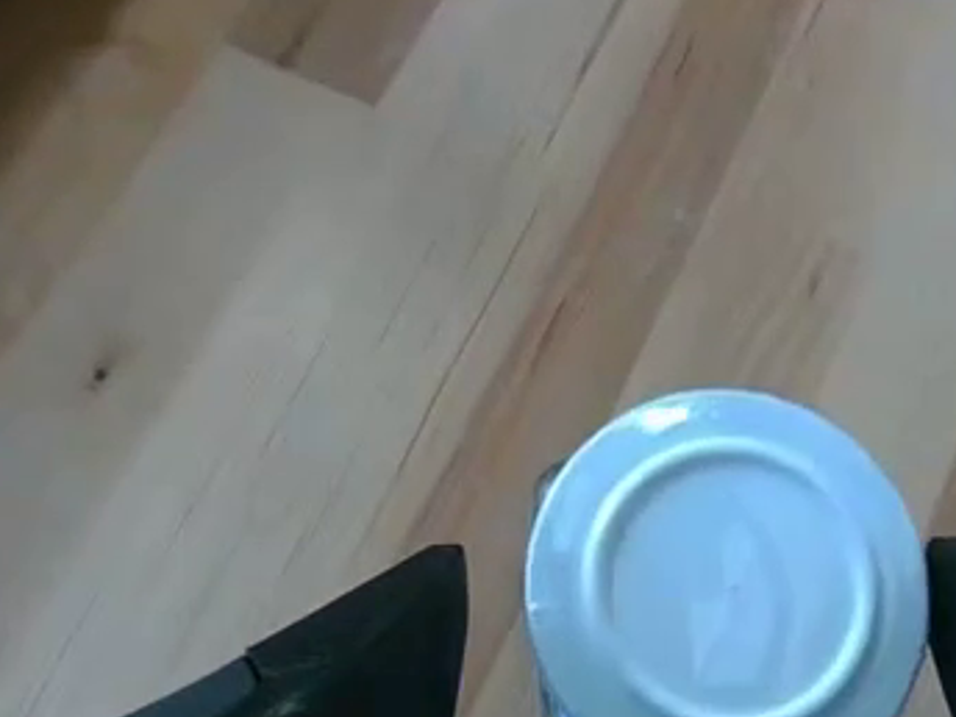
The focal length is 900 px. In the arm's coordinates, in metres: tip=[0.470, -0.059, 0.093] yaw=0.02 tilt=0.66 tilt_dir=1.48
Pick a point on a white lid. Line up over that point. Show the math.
White lid: at (723, 568)
Spot straight below the gripper: (687, 584)
Gap right in the image ~ 0.002 m
Gap up in the image ~ 0.000 m
Image right, in the arm's axes = (cos(yaw), sin(yaw)) = (cos(0.02), sin(0.02)) = (1.000, 0.020)
Image up, in the arm's axes = (-sin(yaw), cos(yaw)) = (-0.020, 1.000)
Move = gap right * image right + gap up * image up = 0.002 * (1.000, 0.020) + 0.000 * (-0.020, 1.000) = (0.002, 0.000) m
Goal = tip + move = (0.470, -0.059) + (0.002, 0.000) = (0.472, -0.059) m
Distance to move = sqrt(0.002**2 + 0.000**2) = 0.002 m
Lined up before moving (within 0.02 m)? 0.002 < 0.02, so yes
